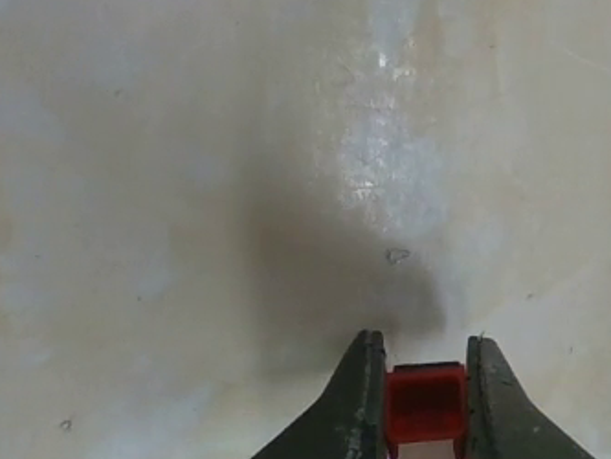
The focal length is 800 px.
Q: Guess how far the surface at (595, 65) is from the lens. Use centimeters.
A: 14.4 centimeters
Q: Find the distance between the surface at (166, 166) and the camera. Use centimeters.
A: 13.0 centimeters
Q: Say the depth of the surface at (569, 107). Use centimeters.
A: 14.6 centimeters
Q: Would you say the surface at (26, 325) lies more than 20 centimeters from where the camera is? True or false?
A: false
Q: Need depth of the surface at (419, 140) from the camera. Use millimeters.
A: 140 millimeters
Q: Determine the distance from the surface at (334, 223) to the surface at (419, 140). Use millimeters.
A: 21 millimeters
